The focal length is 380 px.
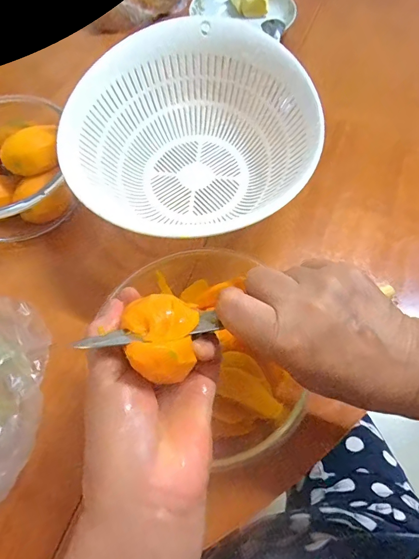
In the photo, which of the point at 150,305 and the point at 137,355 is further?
the point at 150,305

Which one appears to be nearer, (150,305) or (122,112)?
(150,305)

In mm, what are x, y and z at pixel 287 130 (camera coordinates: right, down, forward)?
(83, -158, 404)

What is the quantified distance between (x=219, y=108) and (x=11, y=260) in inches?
11.82

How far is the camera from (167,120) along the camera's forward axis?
45.7 centimetres

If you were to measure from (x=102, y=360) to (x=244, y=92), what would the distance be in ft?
1.21

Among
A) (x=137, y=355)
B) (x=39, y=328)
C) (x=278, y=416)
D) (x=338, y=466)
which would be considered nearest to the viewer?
(x=137, y=355)

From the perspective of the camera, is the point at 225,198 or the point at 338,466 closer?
the point at 225,198

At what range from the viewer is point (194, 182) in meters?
0.43

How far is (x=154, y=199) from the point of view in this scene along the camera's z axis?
423 millimetres

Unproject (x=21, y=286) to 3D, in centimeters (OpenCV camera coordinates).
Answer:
(-19.5, 0.8, 39.5)

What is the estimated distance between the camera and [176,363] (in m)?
0.19

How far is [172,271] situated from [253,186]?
5.22 inches

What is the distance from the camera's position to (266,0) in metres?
0.56

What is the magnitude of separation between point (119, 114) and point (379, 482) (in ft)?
1.85

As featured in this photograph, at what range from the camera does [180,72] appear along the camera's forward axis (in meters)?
0.45

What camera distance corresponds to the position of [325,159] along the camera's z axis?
0.46m

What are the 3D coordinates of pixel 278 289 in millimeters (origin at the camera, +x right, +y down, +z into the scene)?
(41, 6, 228)

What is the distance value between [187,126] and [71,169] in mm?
180

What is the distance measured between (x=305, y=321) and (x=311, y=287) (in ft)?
0.08

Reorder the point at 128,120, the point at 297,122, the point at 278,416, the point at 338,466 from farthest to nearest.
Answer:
the point at 338,466 → the point at 128,120 → the point at 297,122 → the point at 278,416

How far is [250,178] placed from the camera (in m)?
0.43

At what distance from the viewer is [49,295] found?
0.39 meters
